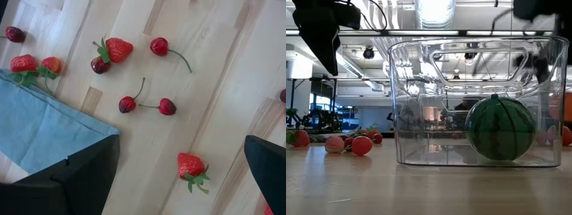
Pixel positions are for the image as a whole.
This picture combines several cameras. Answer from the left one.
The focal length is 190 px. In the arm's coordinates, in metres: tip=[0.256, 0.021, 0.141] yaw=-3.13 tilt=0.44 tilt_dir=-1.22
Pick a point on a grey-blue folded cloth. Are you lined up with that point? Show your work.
Grey-blue folded cloth: pixel (30, 129)
Where the gripper would land: (190, 131)
Gap right in the image ~ -0.238 m
Gap up in the image ~ 0.002 m
Image right, in the arm's axes = (cos(yaw), sin(yaw)) = (cos(-3.13), sin(-3.13)) = (-1.000, -0.012)
Image up, in the arm's axes = (-sin(yaw), cos(yaw)) = (0.012, -1.000)
Move = gap right * image right + gap up * image up = -0.238 * (-1.000, -0.012) + 0.002 * (0.012, -1.000) = (0.238, 0.001) m
New position = tip + move = (0.256, 0.021) + (0.238, 0.001) = (0.494, 0.022) m
Distance to move = sqrt(0.238**2 + 0.001**2) = 0.238 m
Lined up (within 0.02 m)? 0.238 >= 0.02, so no
